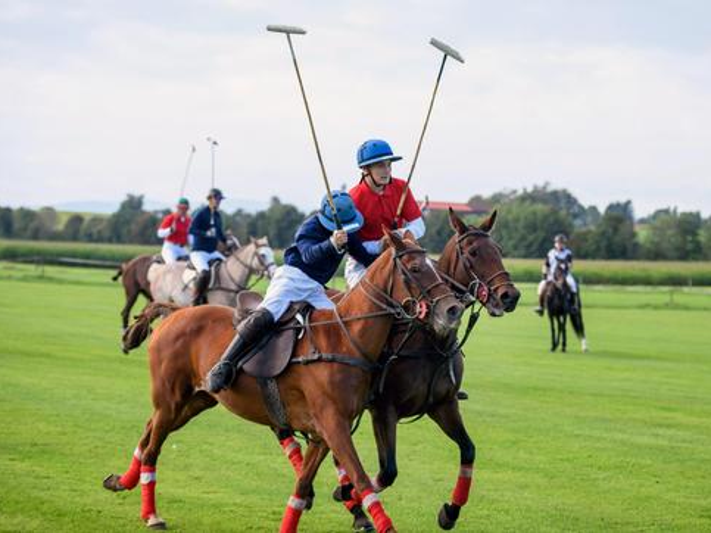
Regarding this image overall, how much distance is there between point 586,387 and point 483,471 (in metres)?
8.76

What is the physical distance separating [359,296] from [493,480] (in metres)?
4.03

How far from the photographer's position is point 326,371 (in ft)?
28.3

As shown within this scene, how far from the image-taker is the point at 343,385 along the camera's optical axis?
8.53m

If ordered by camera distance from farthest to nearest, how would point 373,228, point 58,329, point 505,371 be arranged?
point 58,329
point 505,371
point 373,228

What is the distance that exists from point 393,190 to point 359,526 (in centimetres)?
308

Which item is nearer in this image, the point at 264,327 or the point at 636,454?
the point at 264,327

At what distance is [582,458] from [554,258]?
51.5 ft

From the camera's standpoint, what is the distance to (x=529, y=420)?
16266mm

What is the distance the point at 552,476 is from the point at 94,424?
6.22 m

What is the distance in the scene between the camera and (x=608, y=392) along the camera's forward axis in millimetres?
20011

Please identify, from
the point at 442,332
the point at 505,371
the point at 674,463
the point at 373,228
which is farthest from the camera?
the point at 505,371

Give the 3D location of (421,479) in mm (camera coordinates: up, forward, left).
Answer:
(-2339, 11965, -728)

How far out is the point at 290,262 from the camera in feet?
31.3

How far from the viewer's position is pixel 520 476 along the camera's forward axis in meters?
12.1

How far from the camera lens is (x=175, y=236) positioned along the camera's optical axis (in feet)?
85.6

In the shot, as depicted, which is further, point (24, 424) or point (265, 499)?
point (24, 424)

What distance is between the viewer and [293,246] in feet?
31.2

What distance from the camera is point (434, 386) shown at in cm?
946

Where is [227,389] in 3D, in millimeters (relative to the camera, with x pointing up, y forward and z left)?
(-1066, 9507, 1109)

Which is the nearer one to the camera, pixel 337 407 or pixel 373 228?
pixel 337 407

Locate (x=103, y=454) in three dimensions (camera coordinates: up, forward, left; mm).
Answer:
(-2172, 12748, 2910)

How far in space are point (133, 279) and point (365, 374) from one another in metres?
20.1
